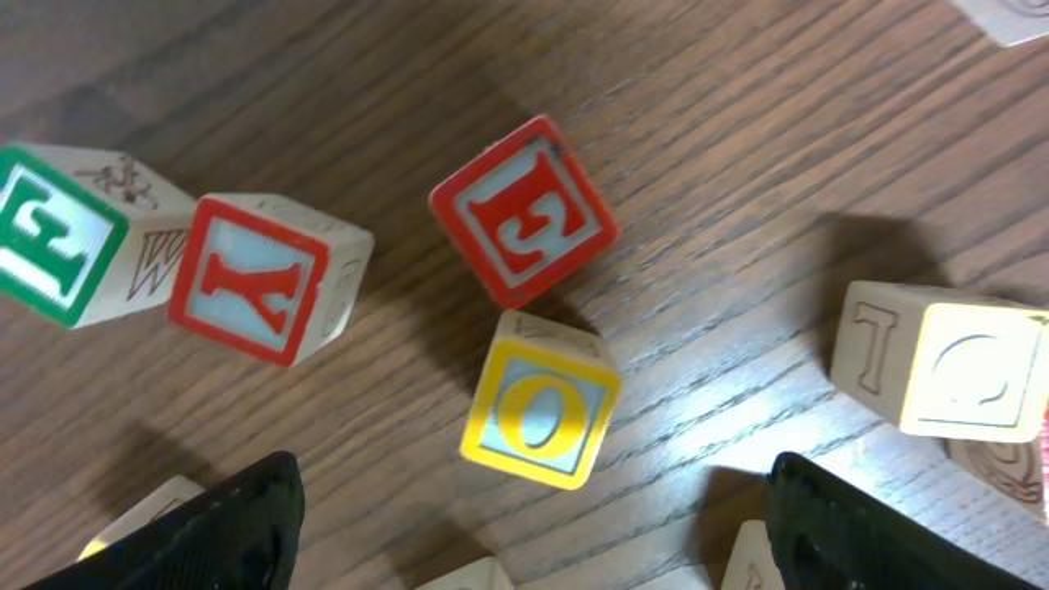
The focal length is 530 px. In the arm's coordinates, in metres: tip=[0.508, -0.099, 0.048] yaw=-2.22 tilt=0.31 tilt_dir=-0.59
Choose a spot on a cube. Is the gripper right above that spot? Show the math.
Cube: pixel (548, 390)
Going straight down, the gripper lands at: (525, 433)
Gap right in the picture ≈ 0.005 m
Gap up in the picture ≈ 0.010 m
Picture right, in the arm's axes = (cos(yaw), sin(yaw)) = (cos(-2.22), sin(-2.22)) = (-0.605, -0.797)
Picture up, in the arm's axes = (-sin(yaw), cos(yaw)) = (0.797, -0.605)
Move = gap right × picture right + gap up × picture up = 0.005 × (-0.605, -0.797) + 0.010 × (0.797, -0.605) = (0.005, -0.010) m
Target = tip + move = (0.508, -0.099) + (0.005, -0.010) = (0.513, -0.109) m
Distance to move = √(0.005² + (-0.010)²) = 0.011 m
Lined up (within 0.02 m)? 0.011 < 0.02, so yes
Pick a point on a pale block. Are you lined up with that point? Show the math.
Pale block: pixel (941, 361)
Going straight down, the gripper lands at: (525, 433)
Gap right in the picture ≈ 0.090 m
Gap up in the picture ≈ 0.017 m
Picture right, in the arm's axes = (cos(yaw), sin(yaw)) = (cos(-2.22), sin(-2.22)) = (-0.605, -0.797)
Picture up, in the arm's axes = (-sin(yaw), cos(yaw)) = (0.797, -0.605)
Move = gap right × picture right + gap up × picture up = 0.090 × (-0.605, -0.797) + 0.017 × (0.797, -0.605) = (-0.041, -0.082) m
Target = tip + move = (0.508, -0.099) + (-0.041, -0.082) = (0.467, -0.181) m
Distance to move = √((-0.041)² + (-0.082)²) = 0.092 m
Lined up (within 0.02 m)? 0.092 ≥ 0.02, so no
